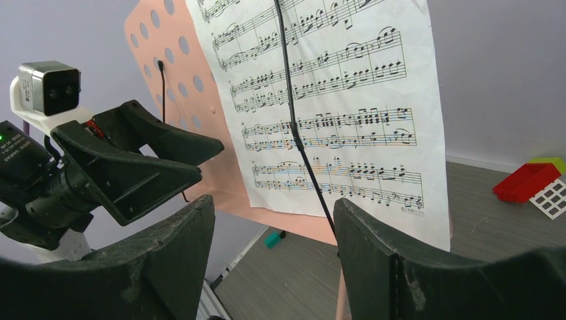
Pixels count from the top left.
Suppose you drive the end effector forward by 3 centimeters. Would you still come up short of the page at x=347, y=113? Reply YES or NO.
Answer: YES
aim check on the page at x=347, y=113, tolerance 3.3 centimeters
Reply YES or NO.
Answer: NO
